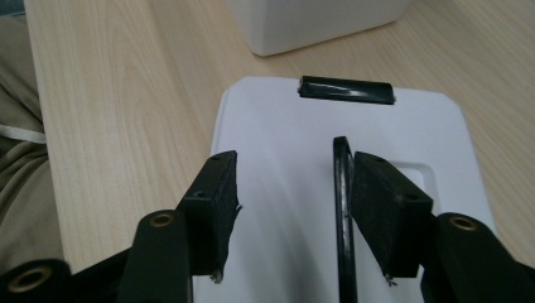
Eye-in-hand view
In camera coordinates, the black latch has a depth of 19.9 cm.
The overall length of the black latch works out to 6.9 cm.
